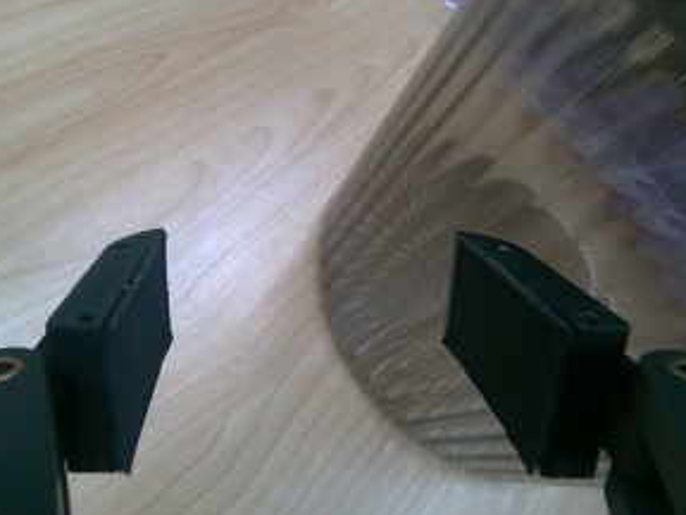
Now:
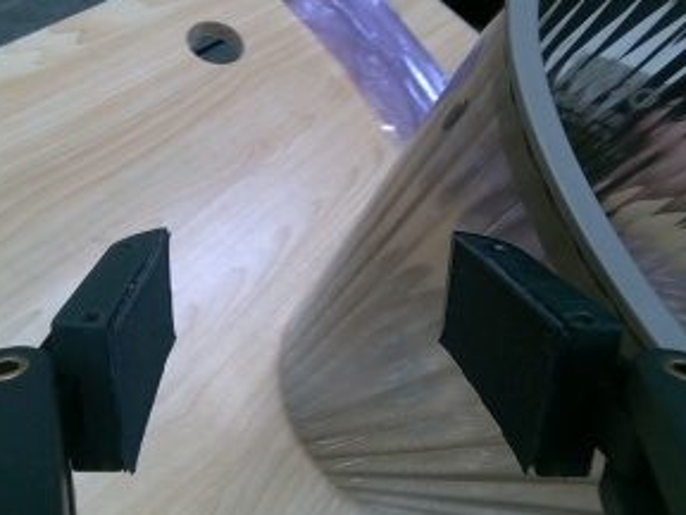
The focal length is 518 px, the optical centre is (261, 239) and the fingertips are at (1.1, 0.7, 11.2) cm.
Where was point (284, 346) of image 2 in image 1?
[323, 237]
